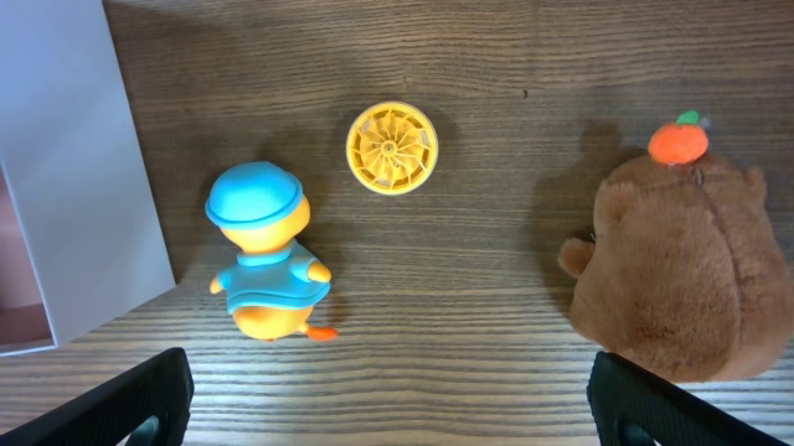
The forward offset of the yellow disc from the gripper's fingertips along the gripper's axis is 15.0 centimeters.
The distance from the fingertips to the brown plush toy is 14.7 centimeters.
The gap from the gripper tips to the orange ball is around 18.3 centimeters.
